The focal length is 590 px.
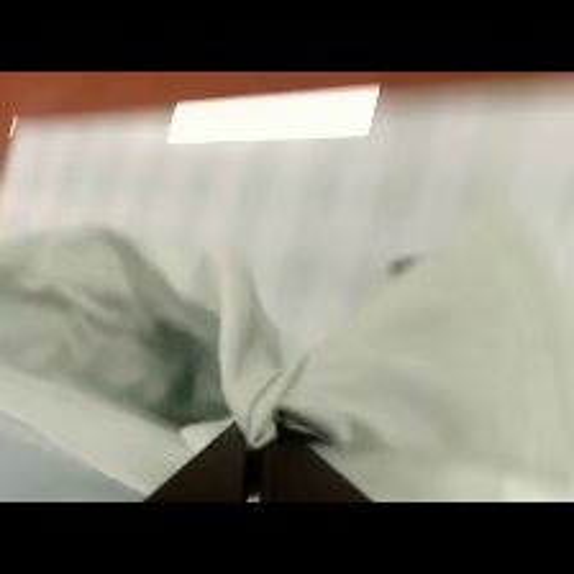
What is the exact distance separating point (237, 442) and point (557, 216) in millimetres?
359

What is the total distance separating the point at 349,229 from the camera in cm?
51.5

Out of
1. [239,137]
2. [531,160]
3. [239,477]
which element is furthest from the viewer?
[239,137]

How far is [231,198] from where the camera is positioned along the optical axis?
1.941 ft

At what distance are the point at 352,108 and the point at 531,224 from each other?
0.191m

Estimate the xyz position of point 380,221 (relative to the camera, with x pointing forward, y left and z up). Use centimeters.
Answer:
(50.0, -11.2, 8.3)

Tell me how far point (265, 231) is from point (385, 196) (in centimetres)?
12.0

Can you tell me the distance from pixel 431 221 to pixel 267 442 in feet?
1.168

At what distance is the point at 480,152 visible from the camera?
460mm

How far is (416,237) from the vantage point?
1.579ft

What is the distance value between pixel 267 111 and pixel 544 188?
10.90 inches

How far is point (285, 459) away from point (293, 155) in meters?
0.450

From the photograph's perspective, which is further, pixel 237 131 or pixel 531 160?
pixel 237 131

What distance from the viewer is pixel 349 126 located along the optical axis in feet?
1.727

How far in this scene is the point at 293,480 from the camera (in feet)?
0.469

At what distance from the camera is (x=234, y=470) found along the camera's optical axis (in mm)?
148

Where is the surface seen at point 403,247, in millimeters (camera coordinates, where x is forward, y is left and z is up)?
(485, -128, 59)

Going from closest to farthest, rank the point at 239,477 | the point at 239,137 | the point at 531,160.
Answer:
the point at 239,477
the point at 531,160
the point at 239,137

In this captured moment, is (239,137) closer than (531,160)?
No

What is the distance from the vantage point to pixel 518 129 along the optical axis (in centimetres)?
44.6

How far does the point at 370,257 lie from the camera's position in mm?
499

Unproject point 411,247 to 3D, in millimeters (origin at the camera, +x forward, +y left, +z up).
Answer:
(482, -133, 59)
